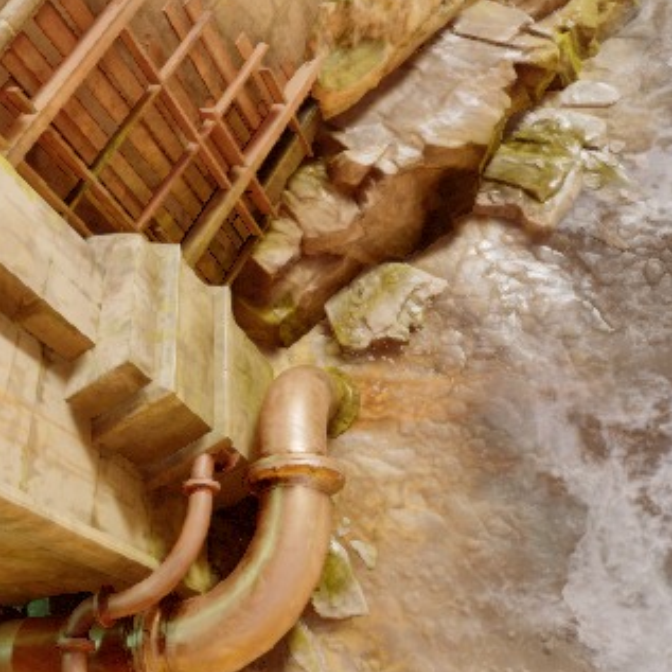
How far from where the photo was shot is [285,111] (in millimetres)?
6173

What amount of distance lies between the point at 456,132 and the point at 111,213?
3.51 m

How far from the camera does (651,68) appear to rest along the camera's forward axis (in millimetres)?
7646

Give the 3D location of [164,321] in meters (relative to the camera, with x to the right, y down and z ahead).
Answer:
(-1.18, -0.10, 4.45)

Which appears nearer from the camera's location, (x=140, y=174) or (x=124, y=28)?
(x=124, y=28)

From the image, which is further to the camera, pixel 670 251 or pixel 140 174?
pixel 670 251

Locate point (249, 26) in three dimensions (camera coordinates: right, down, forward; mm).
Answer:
(-783, -2693, 5756)

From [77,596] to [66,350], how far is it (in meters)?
2.31

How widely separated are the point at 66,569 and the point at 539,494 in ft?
12.0

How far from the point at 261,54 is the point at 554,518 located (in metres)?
4.44

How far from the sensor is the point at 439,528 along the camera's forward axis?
5699 mm

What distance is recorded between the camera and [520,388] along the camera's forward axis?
6149 mm

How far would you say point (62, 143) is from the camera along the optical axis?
14.0ft

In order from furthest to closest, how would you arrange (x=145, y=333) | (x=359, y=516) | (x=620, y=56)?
(x=620, y=56) → (x=359, y=516) → (x=145, y=333)

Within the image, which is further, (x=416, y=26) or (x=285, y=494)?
(x=416, y=26)

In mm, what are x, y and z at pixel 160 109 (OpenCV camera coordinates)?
(-1408, -1800, 5133)

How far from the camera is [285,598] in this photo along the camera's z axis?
445 centimetres

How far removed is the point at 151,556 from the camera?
14.9ft

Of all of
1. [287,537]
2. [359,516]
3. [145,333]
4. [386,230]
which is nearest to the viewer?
[145,333]

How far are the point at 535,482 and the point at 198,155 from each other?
12.4ft

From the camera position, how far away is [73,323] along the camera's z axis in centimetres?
392

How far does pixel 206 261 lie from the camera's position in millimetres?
6119

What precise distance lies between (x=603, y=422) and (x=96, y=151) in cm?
450
